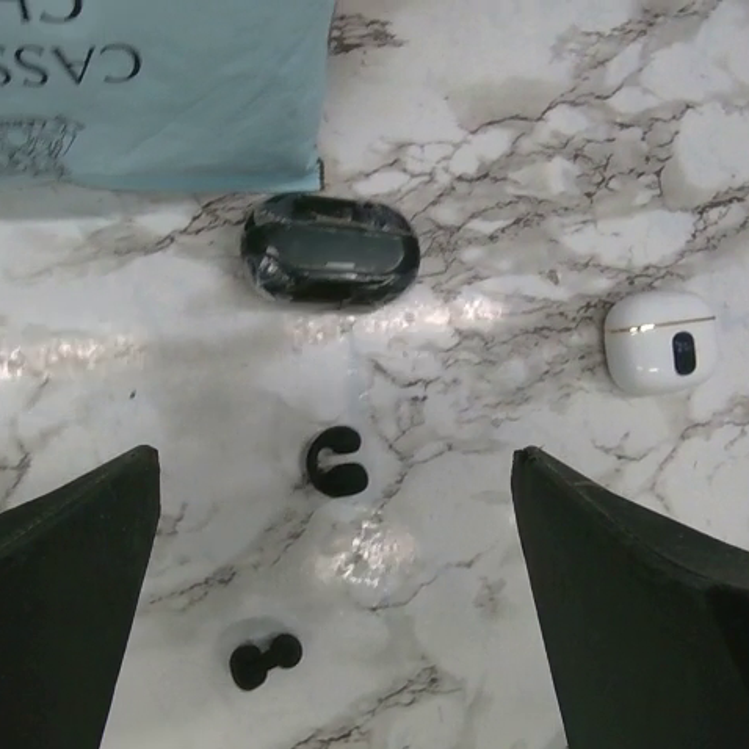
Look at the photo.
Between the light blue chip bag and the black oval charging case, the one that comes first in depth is the light blue chip bag.
